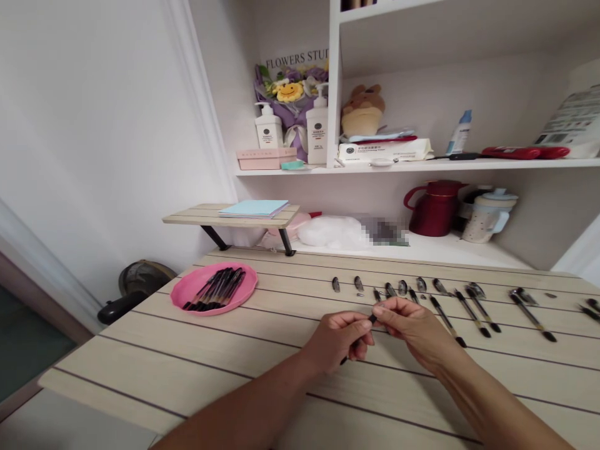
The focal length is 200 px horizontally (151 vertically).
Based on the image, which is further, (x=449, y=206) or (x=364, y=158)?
(x=449, y=206)

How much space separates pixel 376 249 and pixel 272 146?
23.70 inches

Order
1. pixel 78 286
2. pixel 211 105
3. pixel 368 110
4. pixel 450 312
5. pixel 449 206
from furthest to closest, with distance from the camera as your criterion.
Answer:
pixel 78 286 → pixel 449 206 → pixel 368 110 → pixel 211 105 → pixel 450 312

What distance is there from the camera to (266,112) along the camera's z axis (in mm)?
650

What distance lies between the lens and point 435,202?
75.2 cm

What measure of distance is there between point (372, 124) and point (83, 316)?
5.253 feet

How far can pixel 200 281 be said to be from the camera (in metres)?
0.496

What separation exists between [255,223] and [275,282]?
21.8 centimetres

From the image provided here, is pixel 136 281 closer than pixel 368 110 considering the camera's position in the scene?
No

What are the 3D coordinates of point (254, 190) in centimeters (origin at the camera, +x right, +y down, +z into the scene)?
(-23.3, -22.9, 97.6)

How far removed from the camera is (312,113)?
0.587 m

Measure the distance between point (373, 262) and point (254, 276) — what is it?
34.1cm

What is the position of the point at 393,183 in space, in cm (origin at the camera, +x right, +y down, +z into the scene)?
(42.7, -25.0, 93.0)

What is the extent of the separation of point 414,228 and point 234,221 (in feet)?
2.340

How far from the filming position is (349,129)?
648 millimetres

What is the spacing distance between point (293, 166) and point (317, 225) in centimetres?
31.3

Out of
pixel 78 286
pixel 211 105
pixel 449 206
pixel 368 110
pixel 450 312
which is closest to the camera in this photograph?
pixel 450 312

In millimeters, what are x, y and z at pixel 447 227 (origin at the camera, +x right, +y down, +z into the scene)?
(568, 13, 801)

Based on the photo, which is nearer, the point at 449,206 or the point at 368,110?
the point at 368,110

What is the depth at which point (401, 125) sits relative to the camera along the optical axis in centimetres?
71.3

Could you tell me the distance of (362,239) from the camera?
2.356 ft

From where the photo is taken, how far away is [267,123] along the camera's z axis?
659 millimetres

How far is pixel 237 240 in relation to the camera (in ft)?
2.334
